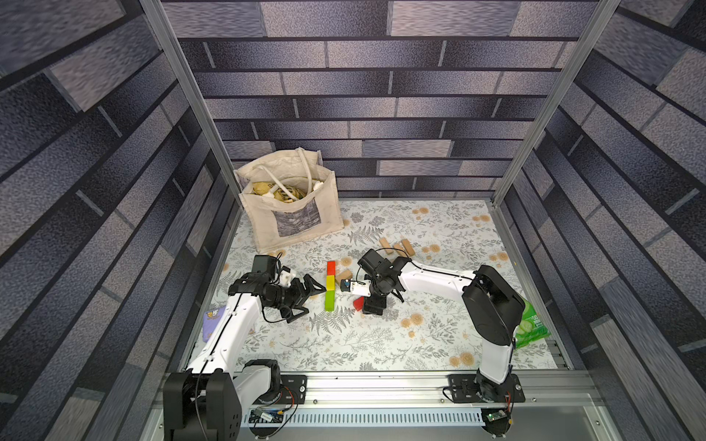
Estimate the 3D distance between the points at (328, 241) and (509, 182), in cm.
82.8
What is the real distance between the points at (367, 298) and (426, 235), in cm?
44.0
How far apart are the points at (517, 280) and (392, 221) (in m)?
0.520
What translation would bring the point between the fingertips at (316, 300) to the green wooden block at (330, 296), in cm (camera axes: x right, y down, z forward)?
2.9, 2.0, 11.4
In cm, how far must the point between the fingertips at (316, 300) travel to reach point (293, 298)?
10.3
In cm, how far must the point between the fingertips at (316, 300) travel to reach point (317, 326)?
12.3
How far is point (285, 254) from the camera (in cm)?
105.3
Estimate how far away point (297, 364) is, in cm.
80.1
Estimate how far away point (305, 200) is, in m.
0.854
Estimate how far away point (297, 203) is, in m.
0.842
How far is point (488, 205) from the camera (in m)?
1.244
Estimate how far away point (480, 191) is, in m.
1.249
